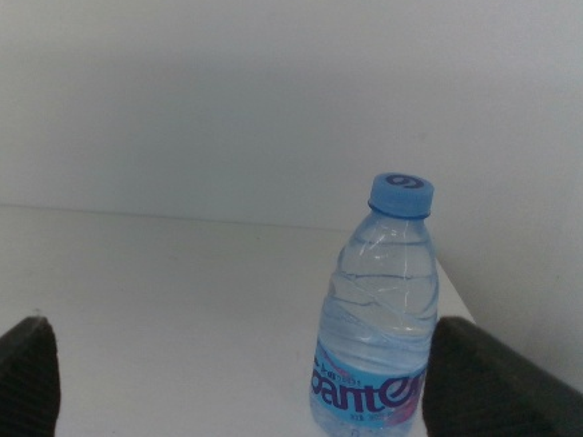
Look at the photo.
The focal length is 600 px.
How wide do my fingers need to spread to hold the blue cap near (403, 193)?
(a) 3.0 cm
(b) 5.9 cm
(a)
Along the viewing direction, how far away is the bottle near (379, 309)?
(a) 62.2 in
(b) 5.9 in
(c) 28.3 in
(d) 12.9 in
(d)
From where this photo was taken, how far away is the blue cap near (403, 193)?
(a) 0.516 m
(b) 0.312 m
(b)
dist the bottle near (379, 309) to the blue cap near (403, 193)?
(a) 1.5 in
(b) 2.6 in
(b)
